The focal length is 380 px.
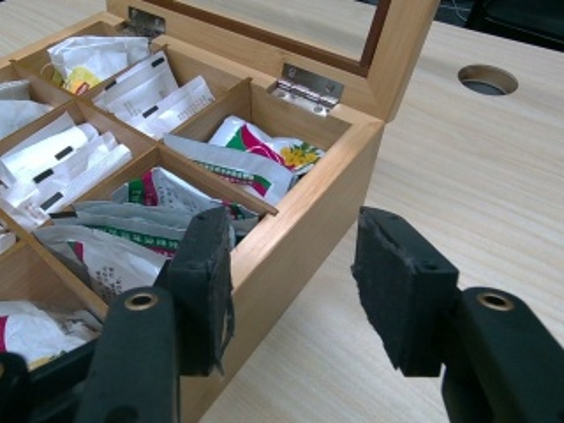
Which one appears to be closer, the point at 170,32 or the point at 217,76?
the point at 217,76

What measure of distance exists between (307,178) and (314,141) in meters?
0.05

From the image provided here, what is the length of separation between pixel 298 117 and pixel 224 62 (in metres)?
0.06

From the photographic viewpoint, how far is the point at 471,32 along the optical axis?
0.41 m

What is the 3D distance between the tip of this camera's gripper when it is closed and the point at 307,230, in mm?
61

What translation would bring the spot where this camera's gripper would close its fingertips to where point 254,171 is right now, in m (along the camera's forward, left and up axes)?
(0.065, 0.015, 0.025)

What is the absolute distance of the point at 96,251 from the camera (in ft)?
0.48

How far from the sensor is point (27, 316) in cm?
14.5

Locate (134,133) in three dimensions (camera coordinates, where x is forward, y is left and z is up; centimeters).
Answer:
(18.6, 7.3, 3.9)

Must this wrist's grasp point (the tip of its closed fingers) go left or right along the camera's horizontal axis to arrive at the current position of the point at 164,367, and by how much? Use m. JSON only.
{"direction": "left", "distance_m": 0.018}

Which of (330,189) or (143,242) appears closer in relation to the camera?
(143,242)

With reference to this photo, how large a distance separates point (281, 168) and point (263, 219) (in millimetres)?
28

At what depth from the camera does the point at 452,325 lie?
70mm

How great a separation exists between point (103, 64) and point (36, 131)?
0.236 feet

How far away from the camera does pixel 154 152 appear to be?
7.09 inches

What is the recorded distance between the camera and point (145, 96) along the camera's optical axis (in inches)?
9.18

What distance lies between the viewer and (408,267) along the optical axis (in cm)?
7.1

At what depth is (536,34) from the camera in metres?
0.87

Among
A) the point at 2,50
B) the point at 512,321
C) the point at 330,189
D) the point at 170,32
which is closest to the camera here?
the point at 512,321

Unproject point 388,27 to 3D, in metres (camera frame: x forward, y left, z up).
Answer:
(0.178, -0.049, 0.085)

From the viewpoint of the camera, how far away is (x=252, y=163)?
0.18 meters

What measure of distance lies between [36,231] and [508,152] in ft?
1.00

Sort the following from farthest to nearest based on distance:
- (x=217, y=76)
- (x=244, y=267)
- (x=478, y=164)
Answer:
(x=478, y=164)
(x=217, y=76)
(x=244, y=267)

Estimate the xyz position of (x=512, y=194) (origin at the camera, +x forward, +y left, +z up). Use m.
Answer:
(0.265, -0.154, 0.011)

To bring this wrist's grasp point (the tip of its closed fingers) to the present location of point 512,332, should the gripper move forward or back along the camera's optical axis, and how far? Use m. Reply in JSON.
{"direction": "back", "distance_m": 0.053}

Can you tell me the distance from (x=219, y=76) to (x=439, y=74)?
0.743 ft

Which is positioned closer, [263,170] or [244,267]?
[244,267]
